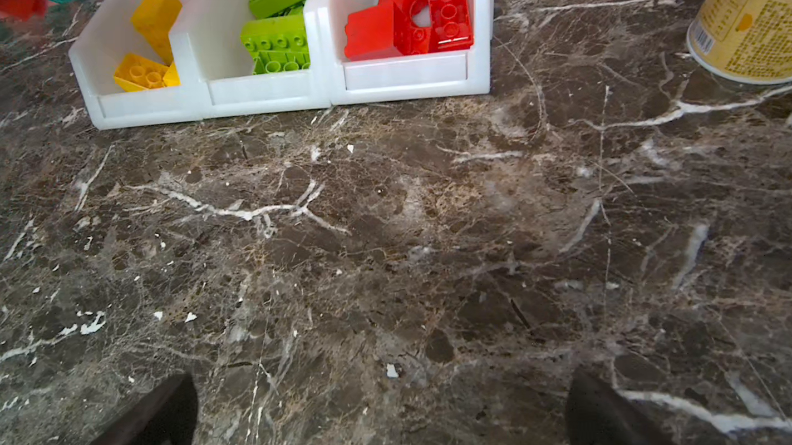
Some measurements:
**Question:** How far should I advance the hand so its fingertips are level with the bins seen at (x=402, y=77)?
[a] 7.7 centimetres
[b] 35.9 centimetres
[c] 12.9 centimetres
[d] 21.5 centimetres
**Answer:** [d] 21.5 centimetres

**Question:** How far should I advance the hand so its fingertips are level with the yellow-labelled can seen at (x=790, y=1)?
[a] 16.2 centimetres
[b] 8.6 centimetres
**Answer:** [a] 16.2 centimetres

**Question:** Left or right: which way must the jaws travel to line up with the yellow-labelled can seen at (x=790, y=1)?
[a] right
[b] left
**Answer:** [a] right

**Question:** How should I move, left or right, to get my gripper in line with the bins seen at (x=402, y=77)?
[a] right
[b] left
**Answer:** [a] right

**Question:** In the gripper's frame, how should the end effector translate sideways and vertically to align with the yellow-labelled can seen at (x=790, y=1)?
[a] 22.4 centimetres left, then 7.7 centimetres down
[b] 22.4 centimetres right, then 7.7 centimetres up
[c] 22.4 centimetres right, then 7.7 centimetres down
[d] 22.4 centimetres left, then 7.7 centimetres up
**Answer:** [b] 22.4 centimetres right, then 7.7 centimetres up

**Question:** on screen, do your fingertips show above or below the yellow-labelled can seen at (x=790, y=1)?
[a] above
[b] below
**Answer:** [b] below

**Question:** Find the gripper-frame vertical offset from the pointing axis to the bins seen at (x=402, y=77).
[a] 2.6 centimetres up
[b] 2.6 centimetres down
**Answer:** [a] 2.6 centimetres up

